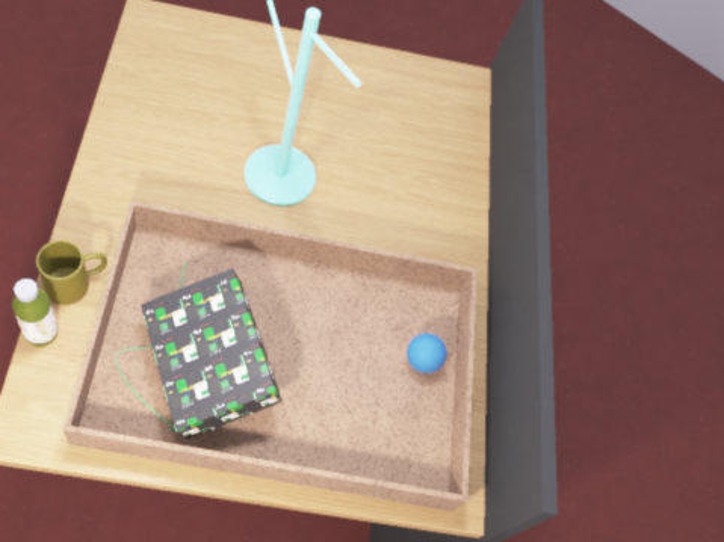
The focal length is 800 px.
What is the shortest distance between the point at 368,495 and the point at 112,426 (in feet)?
1.34

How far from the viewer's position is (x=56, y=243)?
1.24 metres

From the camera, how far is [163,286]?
1.34 meters

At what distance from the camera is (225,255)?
1387 mm

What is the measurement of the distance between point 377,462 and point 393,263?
34.1 centimetres

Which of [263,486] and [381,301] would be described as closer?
[263,486]

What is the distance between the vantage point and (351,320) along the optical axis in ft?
4.52

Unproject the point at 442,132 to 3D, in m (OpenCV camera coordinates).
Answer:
(0.159, -0.279, 1.620)

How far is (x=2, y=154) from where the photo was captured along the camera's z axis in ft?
7.84

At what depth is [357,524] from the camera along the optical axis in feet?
6.89

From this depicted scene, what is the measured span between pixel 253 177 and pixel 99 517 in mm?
1049

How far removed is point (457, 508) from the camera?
124.0 cm

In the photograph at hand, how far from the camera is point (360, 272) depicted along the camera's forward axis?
1427 millimetres

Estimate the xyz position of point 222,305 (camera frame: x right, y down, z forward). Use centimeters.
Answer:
(-21.6, 5.4, 123.4)

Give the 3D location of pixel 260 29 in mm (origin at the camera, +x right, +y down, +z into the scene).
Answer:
(-210, -500, 1651)

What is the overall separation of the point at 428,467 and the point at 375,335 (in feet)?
0.78

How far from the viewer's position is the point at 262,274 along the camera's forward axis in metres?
1.39

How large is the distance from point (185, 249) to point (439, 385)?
1.619 ft

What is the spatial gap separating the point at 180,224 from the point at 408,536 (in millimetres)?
837
